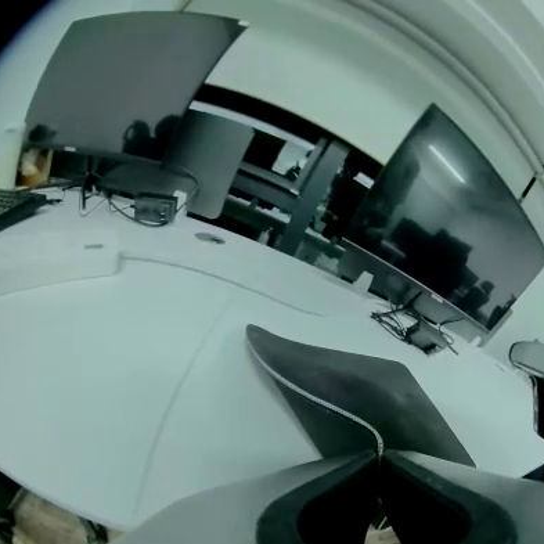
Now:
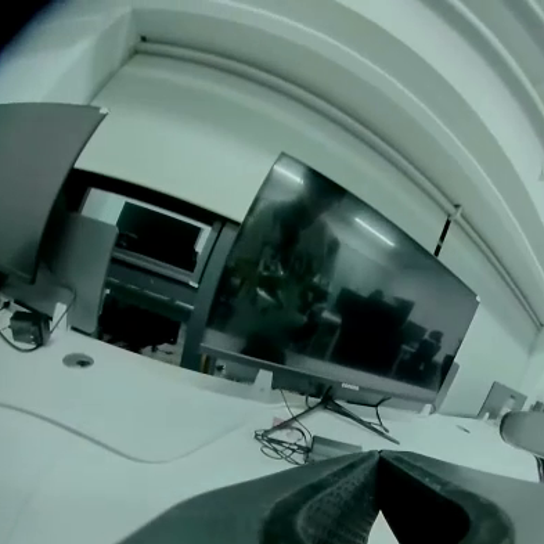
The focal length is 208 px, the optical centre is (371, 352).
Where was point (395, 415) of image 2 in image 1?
[453, 338]
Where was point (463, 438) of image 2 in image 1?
[498, 374]
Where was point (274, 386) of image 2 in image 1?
[370, 289]
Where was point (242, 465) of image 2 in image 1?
[370, 331]
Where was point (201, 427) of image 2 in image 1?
[334, 301]
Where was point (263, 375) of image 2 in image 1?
[365, 277]
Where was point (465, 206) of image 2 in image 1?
out of view
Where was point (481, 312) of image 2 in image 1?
[542, 273]
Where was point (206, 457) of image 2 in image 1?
[347, 320]
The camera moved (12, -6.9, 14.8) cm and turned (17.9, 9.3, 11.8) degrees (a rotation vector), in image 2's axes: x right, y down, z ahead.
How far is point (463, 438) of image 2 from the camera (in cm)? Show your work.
In image 1: (498, 374)
Lens distortion: too large to triangulate
Depth by eye ≈ 72.1 cm
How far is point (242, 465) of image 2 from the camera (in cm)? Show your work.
In image 1: (370, 331)
Lens distortion: too large to triangulate
Depth by eye ≈ 24.7 cm
